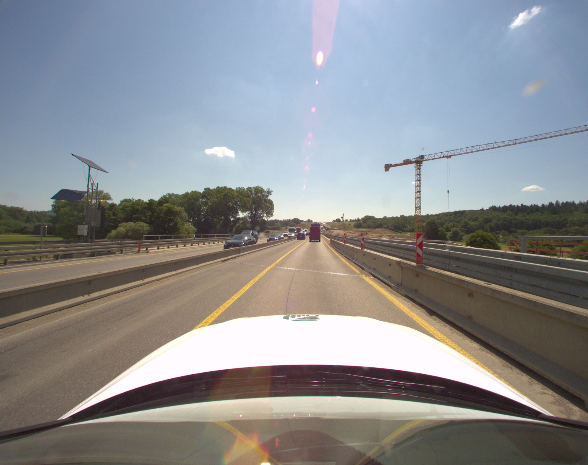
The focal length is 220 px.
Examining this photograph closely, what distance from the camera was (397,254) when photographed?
332 inches

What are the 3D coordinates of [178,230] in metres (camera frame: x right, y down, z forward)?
(-42.38, -0.21, 77.70)

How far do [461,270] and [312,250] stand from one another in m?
15.4

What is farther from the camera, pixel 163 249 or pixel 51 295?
pixel 163 249

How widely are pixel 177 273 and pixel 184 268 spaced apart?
23.1 inches

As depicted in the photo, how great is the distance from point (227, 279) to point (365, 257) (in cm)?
558

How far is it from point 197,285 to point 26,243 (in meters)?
12.8

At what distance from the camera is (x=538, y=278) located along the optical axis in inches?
123

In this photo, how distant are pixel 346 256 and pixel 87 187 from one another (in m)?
17.0

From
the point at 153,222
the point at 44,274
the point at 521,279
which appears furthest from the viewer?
the point at 153,222

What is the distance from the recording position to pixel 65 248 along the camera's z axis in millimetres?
11845

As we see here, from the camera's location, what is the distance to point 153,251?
17.8 meters

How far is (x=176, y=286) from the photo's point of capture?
6.32 metres

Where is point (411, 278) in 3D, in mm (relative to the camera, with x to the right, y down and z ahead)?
(2611, 1065, 5070)

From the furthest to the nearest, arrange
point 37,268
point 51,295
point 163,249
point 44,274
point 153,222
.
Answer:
1. point 153,222
2. point 163,249
3. point 37,268
4. point 44,274
5. point 51,295

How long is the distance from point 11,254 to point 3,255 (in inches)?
10.3

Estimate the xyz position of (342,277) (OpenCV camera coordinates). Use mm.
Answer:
(1529, 1557, 7508)

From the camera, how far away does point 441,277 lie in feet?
12.9

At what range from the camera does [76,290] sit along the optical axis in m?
4.61

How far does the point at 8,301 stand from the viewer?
141 inches

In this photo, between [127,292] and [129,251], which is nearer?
[127,292]

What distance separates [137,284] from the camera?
609 cm
